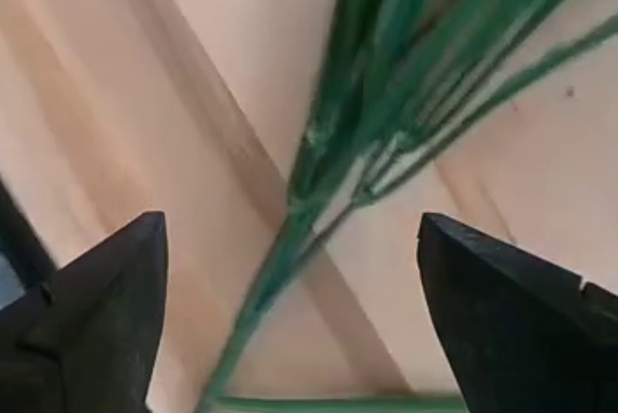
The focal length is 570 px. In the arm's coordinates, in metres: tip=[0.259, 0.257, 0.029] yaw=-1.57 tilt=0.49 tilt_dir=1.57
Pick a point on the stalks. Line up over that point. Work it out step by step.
Stalks: pixel (380, 99)
Going straight down, the gripper lands at: (359, 167)
Offset right in the picture ≈ 0.004 m
Offset up in the picture ≈ 0.018 m
Picture right, in the arm's axes = (cos(yaw), sin(yaw)) = (cos(-1.57), sin(-1.57)) = (0.001, -1.000)
Picture up, in the arm's axes = (-sin(yaw), cos(yaw)) = (1.000, 0.001)
Move = offset right * picture right + offset up * picture up = 0.004 * (0.001, -1.000) + 0.018 * (1.000, 0.001) = (0.018, -0.004) m
Target = tip + move = (0.259, 0.257) + (0.018, -0.004) = (0.277, 0.253) m
Length of the move = sqrt(0.018^2 + (-0.004)^2) = 0.018 m
Lined up to begin with (within 0.02 m)? 0.018 < 0.02, so yes
